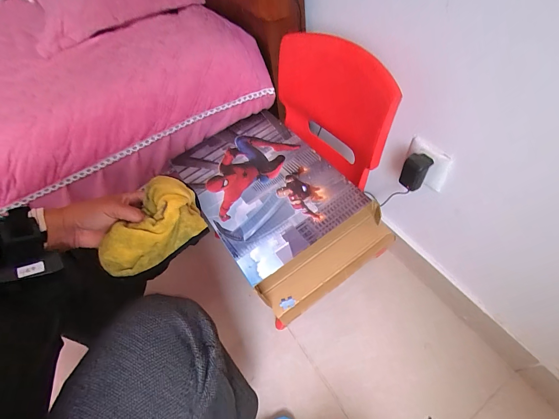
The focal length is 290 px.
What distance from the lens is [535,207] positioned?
706 millimetres

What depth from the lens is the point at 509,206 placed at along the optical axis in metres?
0.731

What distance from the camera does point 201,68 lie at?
1.829 feet

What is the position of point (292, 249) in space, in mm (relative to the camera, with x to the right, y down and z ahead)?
(22, 67, 489)

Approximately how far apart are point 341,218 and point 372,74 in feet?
1.150

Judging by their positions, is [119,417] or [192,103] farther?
[192,103]

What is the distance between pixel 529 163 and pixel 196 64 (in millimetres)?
766

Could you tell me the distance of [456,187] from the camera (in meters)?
0.763

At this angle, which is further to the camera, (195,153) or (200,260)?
(200,260)

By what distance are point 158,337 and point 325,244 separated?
12.85 inches

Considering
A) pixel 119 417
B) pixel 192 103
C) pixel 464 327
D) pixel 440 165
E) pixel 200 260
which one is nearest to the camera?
pixel 119 417

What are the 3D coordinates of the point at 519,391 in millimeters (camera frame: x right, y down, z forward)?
(488, 370, 594)

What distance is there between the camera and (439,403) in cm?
60.4

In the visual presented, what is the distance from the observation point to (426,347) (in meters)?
0.659

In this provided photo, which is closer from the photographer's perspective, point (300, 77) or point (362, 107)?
point (300, 77)

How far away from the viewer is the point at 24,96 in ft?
1.950

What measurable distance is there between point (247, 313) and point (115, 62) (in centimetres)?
62.9

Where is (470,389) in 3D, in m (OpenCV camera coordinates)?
(0.397, 0.375, 0.608)

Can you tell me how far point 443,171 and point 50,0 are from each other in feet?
3.777

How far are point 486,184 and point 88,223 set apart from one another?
0.849 meters

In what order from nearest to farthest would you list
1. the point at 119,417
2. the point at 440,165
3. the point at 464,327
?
the point at 119,417 → the point at 440,165 → the point at 464,327

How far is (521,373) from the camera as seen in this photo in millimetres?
603

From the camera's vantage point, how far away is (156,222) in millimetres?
383
